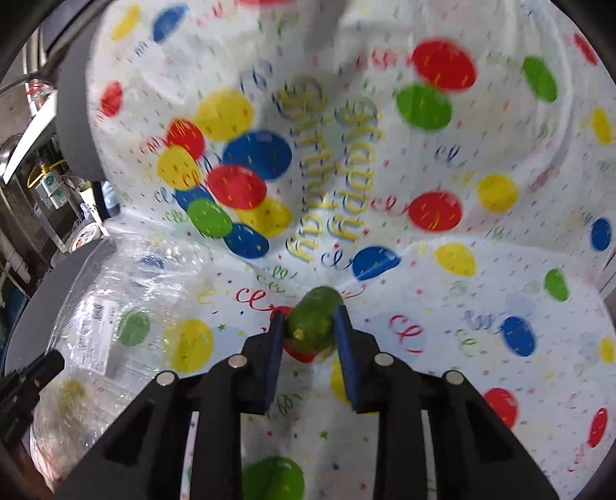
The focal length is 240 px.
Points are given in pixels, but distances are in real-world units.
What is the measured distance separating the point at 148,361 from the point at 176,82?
21.1 centimetres

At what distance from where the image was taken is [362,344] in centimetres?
8.9

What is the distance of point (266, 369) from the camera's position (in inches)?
3.03

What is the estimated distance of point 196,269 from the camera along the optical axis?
200mm

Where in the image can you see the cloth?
(442, 269)

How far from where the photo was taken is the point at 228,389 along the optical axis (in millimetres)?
63

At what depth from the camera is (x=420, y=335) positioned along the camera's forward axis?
0.139m

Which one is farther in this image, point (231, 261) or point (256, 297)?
point (231, 261)

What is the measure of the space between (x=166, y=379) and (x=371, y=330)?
0.120 meters

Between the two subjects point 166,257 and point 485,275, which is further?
point 166,257

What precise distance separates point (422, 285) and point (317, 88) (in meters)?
0.161

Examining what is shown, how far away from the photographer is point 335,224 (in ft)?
0.661

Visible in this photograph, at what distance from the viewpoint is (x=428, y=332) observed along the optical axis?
5.52 inches

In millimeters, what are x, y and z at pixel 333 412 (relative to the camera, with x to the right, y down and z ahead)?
(14, 81, 106)

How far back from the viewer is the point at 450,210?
0.579 feet

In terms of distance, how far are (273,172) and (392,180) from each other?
0.299 ft

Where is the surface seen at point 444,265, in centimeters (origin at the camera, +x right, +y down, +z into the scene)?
(12.1, 0.5, 18.5)
